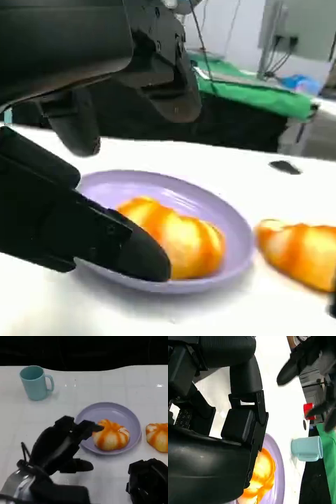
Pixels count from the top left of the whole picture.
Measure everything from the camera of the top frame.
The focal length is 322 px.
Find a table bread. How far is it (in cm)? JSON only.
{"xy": [309, 251], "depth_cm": 28.9}
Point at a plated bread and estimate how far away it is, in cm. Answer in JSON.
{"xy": [175, 237], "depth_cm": 25.5}
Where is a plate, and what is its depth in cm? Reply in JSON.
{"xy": [150, 189], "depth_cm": 40.5}
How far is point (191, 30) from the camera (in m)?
2.03
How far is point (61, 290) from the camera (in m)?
0.24
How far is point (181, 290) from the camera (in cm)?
23.4
